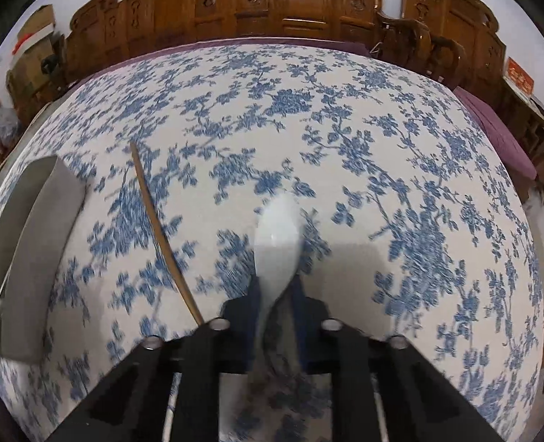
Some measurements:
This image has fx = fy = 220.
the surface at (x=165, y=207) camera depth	16 cm
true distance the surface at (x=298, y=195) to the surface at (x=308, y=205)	1 cm
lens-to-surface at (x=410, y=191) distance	16 cm
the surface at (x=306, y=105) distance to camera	22 cm
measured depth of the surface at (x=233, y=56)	33 cm
